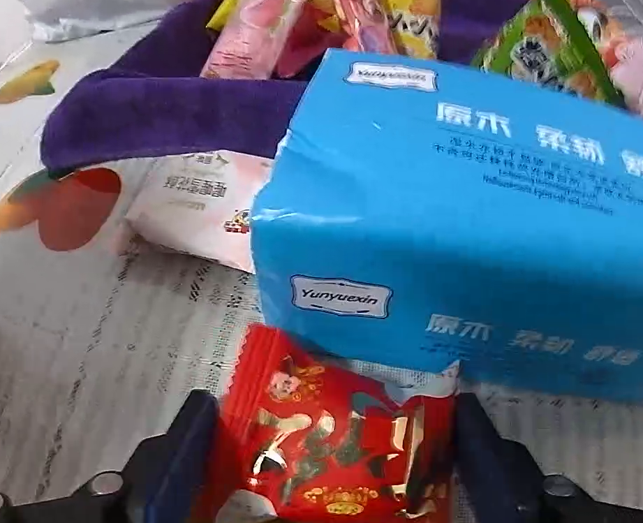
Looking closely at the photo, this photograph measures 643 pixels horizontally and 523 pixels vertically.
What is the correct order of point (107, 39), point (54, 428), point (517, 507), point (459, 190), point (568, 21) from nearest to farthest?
point (517, 507), point (459, 190), point (54, 428), point (568, 21), point (107, 39)

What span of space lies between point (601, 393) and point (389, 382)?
0.223 ft

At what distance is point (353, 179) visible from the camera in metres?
0.093

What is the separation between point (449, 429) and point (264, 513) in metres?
0.050

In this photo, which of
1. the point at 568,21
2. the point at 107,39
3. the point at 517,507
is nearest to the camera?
the point at 517,507

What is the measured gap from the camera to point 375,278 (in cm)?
9.4

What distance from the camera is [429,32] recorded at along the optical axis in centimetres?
20.6

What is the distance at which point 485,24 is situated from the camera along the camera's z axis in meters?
0.272

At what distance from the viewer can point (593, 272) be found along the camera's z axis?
79 millimetres

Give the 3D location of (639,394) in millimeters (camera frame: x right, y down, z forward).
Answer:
(100, 40, 103)

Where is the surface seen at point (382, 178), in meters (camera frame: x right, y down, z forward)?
(0.013, -0.018, 0.093)

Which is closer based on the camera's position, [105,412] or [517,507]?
[517,507]

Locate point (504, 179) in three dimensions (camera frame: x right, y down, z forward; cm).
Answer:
(4.2, -1.9, 9.1)

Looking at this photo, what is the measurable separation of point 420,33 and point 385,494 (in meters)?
0.217

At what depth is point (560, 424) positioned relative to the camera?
11.0 cm

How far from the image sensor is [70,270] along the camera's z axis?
151 mm

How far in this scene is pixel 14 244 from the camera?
16.1cm

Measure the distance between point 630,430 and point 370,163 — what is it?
0.391 ft

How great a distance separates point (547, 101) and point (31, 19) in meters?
0.452

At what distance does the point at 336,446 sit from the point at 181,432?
0.117 feet

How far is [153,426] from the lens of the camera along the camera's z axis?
0.375 feet

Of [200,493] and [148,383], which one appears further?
[148,383]

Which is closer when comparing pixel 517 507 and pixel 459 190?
pixel 517 507
